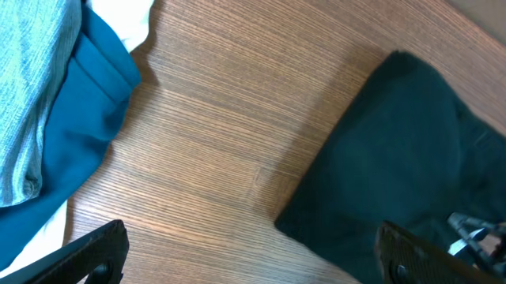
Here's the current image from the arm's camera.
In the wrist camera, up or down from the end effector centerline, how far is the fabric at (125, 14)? 7.5 cm up
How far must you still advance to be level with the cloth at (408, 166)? ~20.7 cm
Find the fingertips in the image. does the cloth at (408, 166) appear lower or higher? higher
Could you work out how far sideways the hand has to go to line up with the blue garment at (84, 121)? 12.5 cm to the left
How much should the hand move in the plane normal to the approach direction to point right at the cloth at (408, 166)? 19.7 cm to the right / 9.8 cm down
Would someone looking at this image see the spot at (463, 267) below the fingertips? yes
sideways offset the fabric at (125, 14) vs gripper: 10.6 cm to the left
